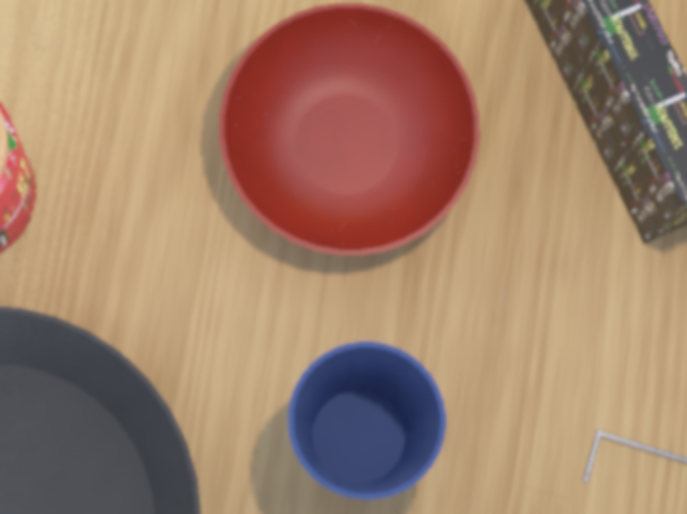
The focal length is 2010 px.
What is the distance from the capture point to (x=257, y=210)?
112.8 centimetres

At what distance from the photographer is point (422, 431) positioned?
110.4cm

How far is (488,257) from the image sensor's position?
117.2 centimetres

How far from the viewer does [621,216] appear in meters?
1.181

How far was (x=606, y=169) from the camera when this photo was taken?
1.186 m
